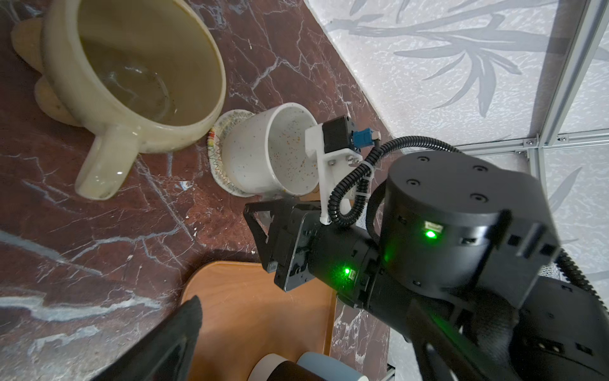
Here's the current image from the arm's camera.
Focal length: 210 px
**How far off is the squat beige cup located at (x=132, y=75) from whoever took this picture?
A) 760 millimetres B) 192 millimetres C) 382 millimetres**
B)

**Does the white speckled cup located at (x=263, y=155) lie on the left-hand or right-hand side of the gripper?
A) right B) left**
B)

**Is the squat beige cup located at (x=132, y=75) leftward or rightward of the gripper?
A) right B) left**
B)

**How much must you move, and which ways, to put your fingers on the cream woven coaster located at (x=216, y=148)?
A) left: 101 millimetres, up: 15 millimetres, forward: 187 millimetres B) right: 101 millimetres, up: 15 millimetres, forward: 187 millimetres**
A)

**How far must I push the gripper forward so the fingertips line up with the white speckled cup located at (x=263, y=155)?
A) 212 millimetres B) 125 millimetres**
B)

